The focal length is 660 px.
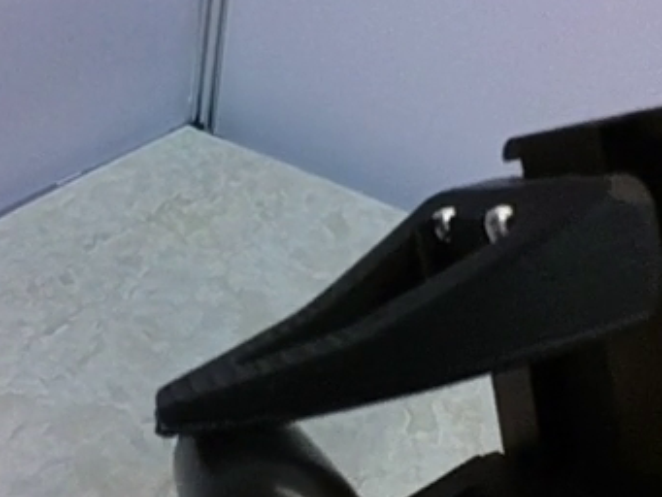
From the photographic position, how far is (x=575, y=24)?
71.9 centimetres

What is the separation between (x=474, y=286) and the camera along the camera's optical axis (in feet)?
0.29

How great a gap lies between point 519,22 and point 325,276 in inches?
15.20

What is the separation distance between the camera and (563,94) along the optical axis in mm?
763

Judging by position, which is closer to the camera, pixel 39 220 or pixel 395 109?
pixel 39 220

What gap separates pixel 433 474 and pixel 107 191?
516mm

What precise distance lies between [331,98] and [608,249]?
0.86 m

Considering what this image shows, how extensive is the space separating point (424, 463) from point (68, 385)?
0.30m

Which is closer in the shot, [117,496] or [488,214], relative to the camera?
[488,214]

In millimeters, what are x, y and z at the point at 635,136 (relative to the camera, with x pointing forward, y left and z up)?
(111, -56, 20)

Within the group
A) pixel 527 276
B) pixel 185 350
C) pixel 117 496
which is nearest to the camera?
pixel 527 276

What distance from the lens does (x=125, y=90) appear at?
0.84 metres

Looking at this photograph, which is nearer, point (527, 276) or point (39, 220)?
point (527, 276)

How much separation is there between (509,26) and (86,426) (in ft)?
2.11

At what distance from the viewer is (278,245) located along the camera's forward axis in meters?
0.75

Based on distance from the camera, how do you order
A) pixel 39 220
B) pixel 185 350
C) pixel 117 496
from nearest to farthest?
pixel 117 496 < pixel 185 350 < pixel 39 220

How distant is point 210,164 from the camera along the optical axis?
0.88 m

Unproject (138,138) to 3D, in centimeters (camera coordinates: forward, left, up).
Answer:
(90.6, 27.3, 15.7)

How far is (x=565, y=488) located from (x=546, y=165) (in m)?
0.07

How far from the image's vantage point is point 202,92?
1000 mm

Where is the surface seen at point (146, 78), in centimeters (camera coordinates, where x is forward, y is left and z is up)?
(87.4, 25.5, 23.7)

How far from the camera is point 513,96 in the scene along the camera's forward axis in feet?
2.61

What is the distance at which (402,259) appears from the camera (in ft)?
0.43
